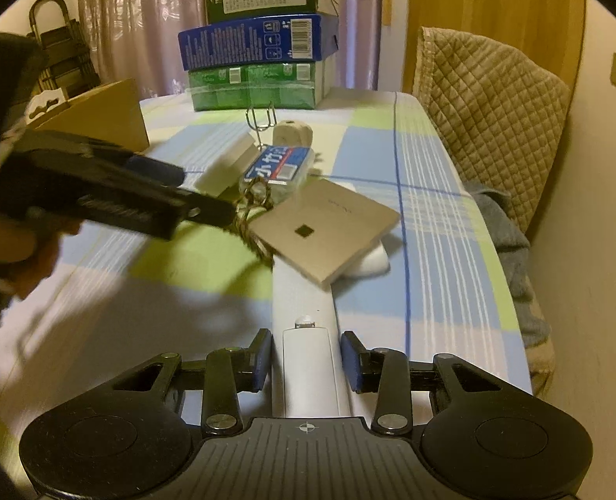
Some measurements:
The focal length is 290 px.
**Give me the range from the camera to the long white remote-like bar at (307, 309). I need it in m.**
Around 0.152 metres

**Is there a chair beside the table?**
Yes, there is a chair with a beige quilted cover beside the table.

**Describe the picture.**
A black gripper faces a table with a checked cloth, where a long white object, a brown square piece and other small items lie in front of some stacked boxes, with a chair alongside.

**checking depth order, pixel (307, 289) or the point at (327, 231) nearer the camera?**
Pixel (307, 289)

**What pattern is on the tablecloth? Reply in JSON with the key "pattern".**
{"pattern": "checked"}

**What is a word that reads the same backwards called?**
A word that reads the same backwards is called a palindrome.

